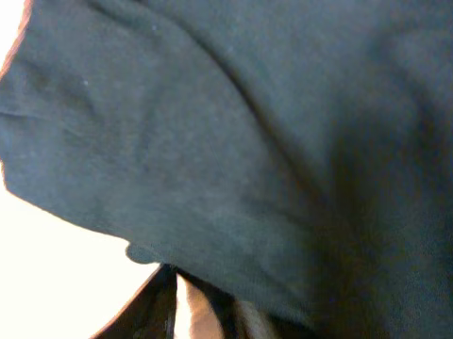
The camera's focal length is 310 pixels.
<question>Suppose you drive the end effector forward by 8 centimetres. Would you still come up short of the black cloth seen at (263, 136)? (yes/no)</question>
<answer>no</answer>
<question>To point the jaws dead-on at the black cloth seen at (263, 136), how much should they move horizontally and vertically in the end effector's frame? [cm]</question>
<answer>right 2.1 centimetres and up 3.5 centimetres</answer>
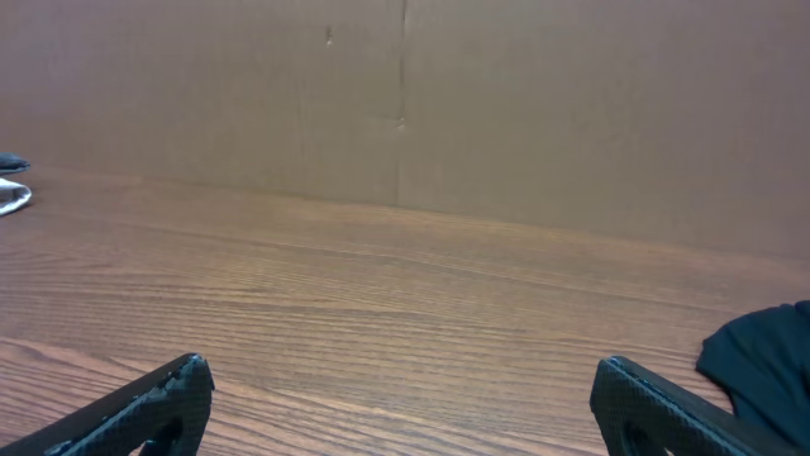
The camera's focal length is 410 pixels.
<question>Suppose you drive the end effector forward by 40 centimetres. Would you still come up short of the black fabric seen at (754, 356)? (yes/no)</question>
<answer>no</answer>
